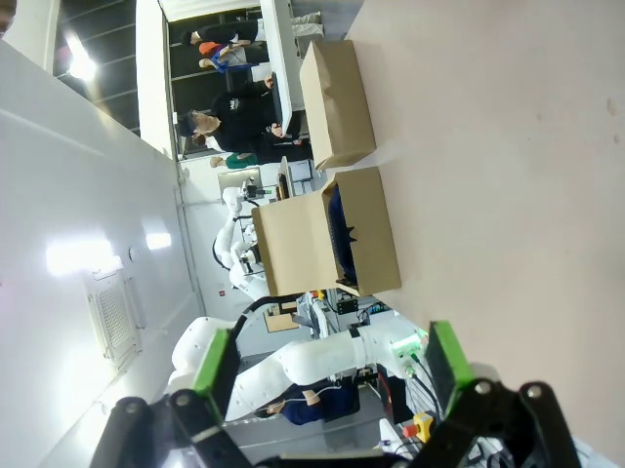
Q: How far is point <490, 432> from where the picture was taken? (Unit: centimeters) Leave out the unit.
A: 8.7
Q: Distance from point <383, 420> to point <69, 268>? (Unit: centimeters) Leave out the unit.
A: 246.4
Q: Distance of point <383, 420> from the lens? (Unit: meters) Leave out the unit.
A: 1.121
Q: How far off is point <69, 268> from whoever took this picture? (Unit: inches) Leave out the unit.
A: 89.3
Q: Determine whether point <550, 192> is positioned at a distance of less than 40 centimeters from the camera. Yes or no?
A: Yes.
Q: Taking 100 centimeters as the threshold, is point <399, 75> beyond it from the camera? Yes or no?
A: No.
